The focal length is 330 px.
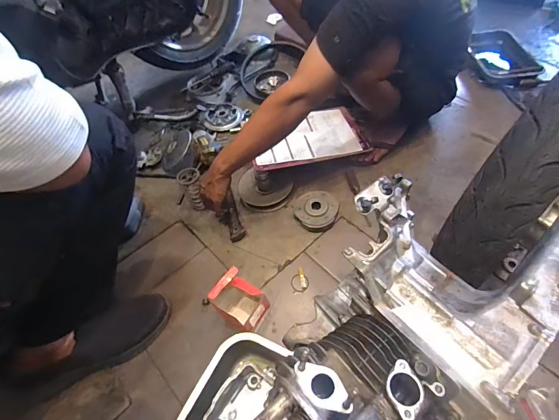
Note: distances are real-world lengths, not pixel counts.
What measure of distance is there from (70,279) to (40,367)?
18.9 cm

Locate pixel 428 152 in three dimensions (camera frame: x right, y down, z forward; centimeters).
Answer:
(46.1, -17.6, 96.6)

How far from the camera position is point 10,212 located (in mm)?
495

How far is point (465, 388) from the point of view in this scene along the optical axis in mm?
303

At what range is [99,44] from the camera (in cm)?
95.5

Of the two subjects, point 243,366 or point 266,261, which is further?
point 266,261

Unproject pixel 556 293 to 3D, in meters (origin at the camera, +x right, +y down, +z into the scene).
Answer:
(0.309, 0.093, 0.334)

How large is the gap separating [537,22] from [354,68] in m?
1.457

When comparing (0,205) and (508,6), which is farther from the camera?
(508,6)

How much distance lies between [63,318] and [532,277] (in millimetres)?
772

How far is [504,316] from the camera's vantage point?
1.080 ft

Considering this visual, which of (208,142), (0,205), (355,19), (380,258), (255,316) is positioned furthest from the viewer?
(208,142)

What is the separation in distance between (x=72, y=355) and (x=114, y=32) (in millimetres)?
829

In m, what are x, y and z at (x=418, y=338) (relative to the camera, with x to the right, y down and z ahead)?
(0.149, 0.137, 0.337)

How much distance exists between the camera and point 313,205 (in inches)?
33.36

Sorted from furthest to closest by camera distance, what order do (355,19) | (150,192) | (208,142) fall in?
(150,192)
(208,142)
(355,19)

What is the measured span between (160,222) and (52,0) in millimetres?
527

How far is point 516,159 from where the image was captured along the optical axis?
0.353 meters

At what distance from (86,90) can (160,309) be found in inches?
34.54

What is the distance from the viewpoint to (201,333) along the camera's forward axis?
0.740 m

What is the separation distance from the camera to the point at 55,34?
830 millimetres

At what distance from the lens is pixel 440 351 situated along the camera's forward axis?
32.7 centimetres

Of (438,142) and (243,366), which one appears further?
(438,142)
